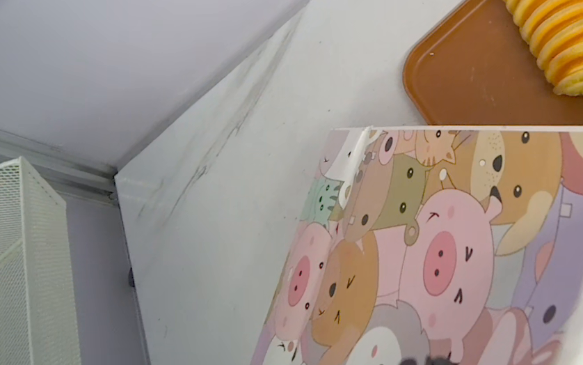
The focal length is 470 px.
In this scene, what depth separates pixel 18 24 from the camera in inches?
20.79

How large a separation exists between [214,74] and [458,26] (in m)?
0.332

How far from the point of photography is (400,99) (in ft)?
1.453

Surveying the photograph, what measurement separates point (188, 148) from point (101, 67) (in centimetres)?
12.1

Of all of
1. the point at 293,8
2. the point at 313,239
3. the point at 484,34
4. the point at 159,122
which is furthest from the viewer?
the point at 159,122

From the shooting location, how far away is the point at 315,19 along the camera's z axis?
53.7 centimetres

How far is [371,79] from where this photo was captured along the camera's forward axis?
0.469m

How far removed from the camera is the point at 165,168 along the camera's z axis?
0.621m

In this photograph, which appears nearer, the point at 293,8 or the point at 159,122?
the point at 293,8

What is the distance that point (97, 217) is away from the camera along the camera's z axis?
2.164 feet

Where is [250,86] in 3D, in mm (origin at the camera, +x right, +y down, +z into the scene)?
(-43, -106, 572)

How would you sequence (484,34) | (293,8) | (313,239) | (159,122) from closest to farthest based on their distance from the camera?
(313,239) < (484,34) < (293,8) < (159,122)

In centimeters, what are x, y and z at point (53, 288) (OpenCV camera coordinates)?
(-15.2, 6.3, 39.0)

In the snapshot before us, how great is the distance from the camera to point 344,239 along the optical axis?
23.6 centimetres

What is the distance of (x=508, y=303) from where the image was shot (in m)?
0.119

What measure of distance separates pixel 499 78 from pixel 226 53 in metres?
0.354

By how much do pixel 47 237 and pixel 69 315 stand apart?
0.055m

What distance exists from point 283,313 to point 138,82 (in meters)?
0.427

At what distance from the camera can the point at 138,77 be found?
2.005 feet

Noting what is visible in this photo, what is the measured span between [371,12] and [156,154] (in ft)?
1.017

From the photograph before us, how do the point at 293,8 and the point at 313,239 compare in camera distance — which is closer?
the point at 313,239

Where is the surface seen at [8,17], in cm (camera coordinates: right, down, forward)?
(-25.4, -15.0, 52.1)
